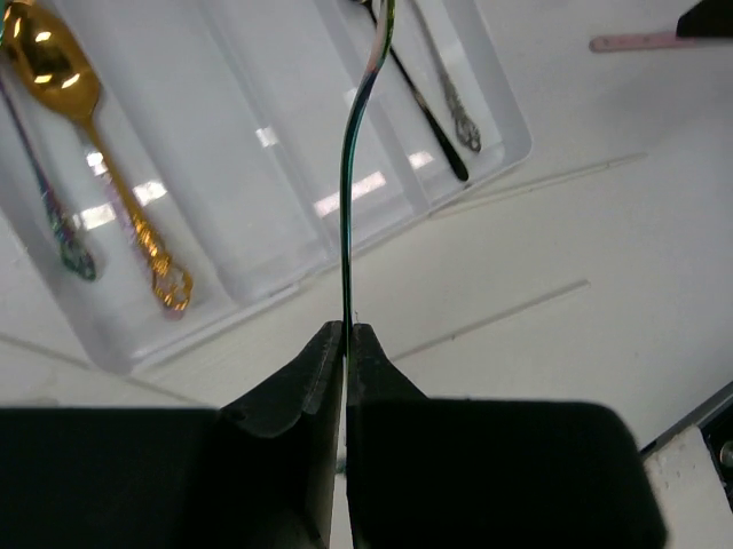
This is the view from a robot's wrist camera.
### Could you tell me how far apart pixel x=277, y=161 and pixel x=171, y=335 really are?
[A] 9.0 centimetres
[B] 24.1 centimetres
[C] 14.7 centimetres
C

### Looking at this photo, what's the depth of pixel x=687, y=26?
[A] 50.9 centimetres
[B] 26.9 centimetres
B

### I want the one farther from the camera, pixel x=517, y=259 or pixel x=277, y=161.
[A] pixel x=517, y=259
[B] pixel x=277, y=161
A

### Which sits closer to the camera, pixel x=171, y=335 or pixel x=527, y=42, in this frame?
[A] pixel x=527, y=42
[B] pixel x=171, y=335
B

